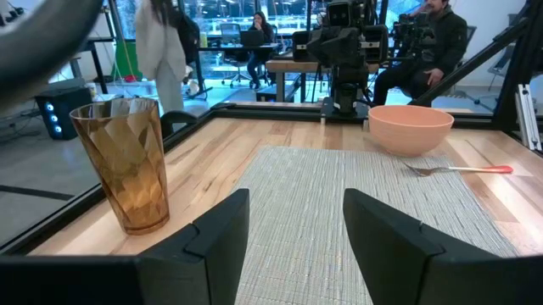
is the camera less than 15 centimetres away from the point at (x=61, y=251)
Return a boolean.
false
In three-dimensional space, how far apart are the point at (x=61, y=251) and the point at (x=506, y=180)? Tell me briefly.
About 64.6 centimetres.
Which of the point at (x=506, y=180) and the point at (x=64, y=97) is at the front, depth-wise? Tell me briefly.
Looks like the point at (x=506, y=180).
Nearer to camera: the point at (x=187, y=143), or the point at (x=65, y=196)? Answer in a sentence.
The closer one is the point at (x=187, y=143).
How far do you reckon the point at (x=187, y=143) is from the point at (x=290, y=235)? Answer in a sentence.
That's roughly 37.0 centimetres.
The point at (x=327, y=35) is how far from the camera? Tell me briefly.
Approximately 51.8 centimetres.
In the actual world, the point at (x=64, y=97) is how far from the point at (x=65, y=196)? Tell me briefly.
Around 153.0 centimetres.
